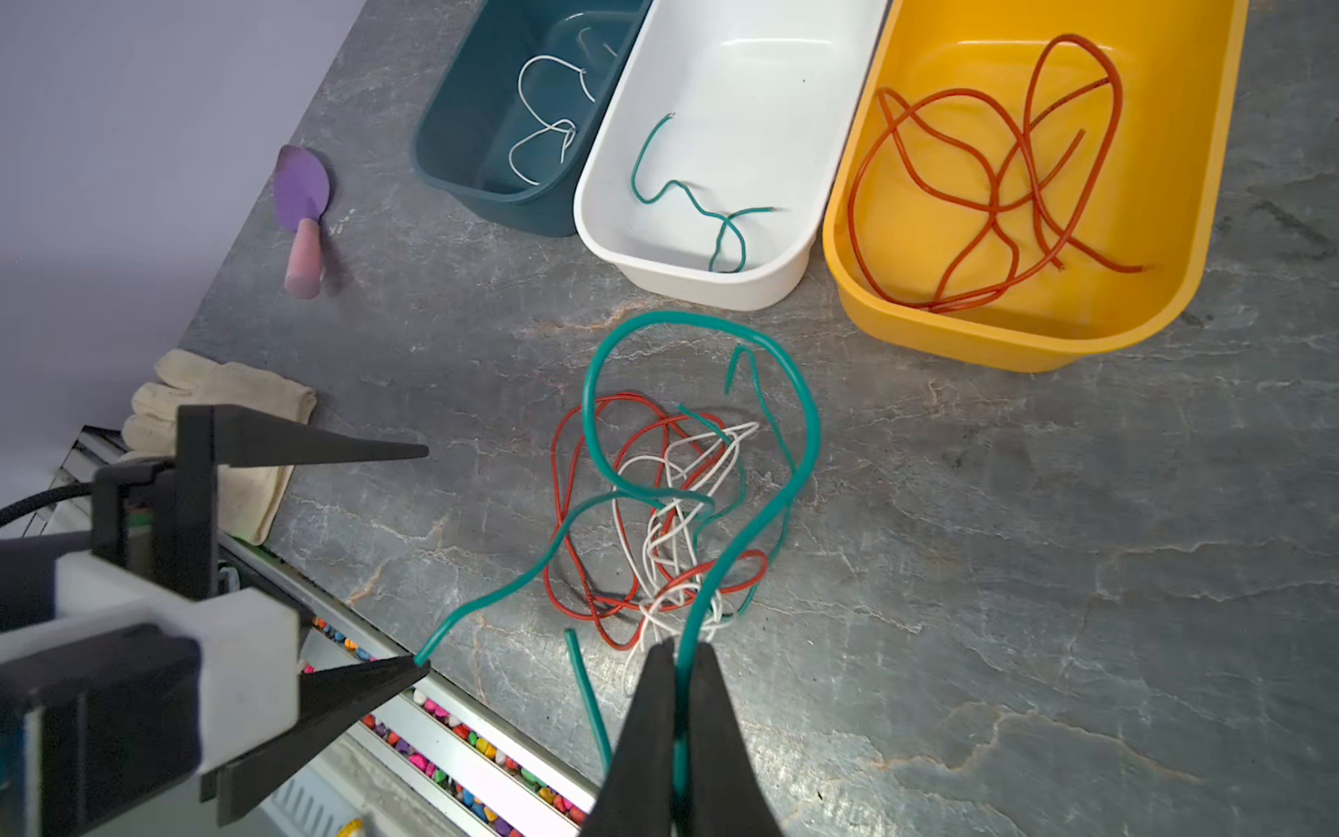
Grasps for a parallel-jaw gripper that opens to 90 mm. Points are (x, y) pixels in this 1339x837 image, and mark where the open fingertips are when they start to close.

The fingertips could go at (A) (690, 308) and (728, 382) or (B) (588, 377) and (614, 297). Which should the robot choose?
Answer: A

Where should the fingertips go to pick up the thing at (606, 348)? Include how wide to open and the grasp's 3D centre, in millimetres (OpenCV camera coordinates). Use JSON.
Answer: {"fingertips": [[660, 389], [688, 298]], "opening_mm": 44, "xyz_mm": [-1, -26, 224]}

